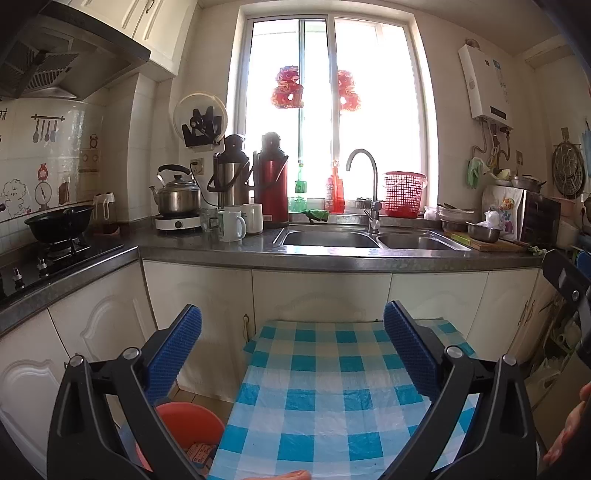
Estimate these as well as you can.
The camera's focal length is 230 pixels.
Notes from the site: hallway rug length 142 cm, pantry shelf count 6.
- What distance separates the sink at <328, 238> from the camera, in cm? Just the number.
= 95.9
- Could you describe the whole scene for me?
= This is a kitchen with pale cabinets and a dark countertop running beneath a bright window. A double sink sits in the middle, with a stove on the left and various kitchen items along the counter. In front, between two dark gripper arms with blue pads, is a surface covered in blue and white checks.
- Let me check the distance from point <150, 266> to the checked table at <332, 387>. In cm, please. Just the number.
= 67.2
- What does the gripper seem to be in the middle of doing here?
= No clear task; facing a kitchen counter
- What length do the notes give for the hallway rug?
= The notes give the hallway rug's length as 142 cm.
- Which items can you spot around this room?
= Kettle, wok, stove, sink, faucet, red basket, mugs, cabinets, window
